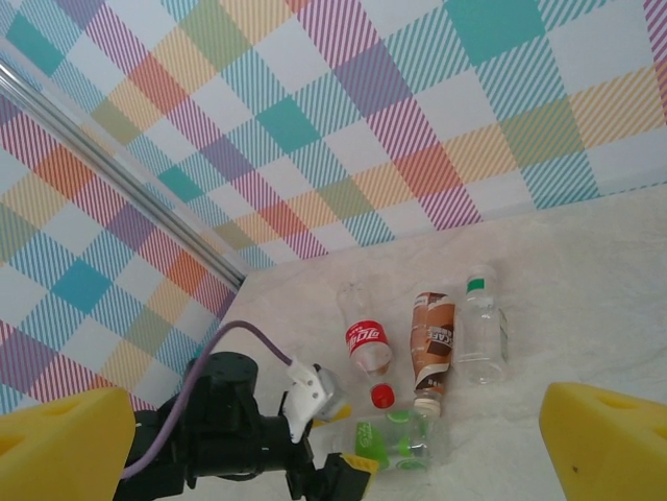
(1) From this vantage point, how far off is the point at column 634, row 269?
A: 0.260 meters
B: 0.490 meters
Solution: B
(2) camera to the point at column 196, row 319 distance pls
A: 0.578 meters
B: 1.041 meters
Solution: B
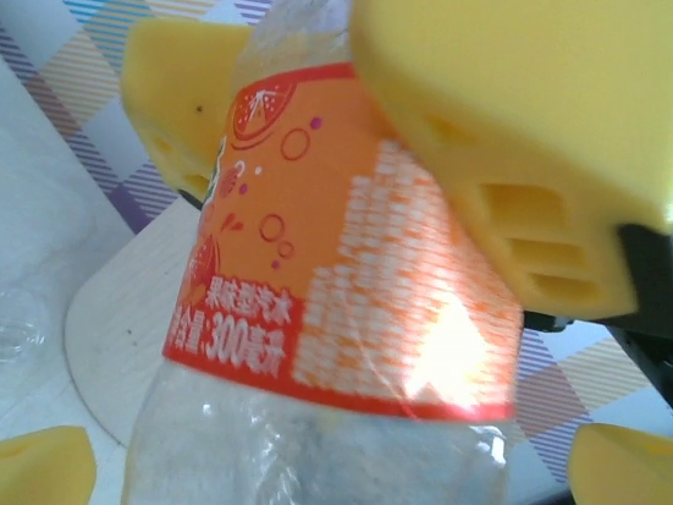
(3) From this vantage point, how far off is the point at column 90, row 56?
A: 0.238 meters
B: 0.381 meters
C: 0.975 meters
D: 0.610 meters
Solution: D
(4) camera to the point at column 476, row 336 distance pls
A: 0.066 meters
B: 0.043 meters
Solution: A
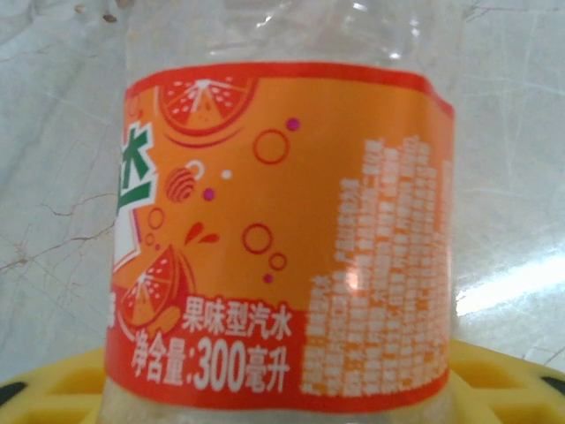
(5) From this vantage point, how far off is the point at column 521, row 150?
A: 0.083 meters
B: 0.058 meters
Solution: A
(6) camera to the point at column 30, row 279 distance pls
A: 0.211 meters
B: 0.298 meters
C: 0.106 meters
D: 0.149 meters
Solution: C
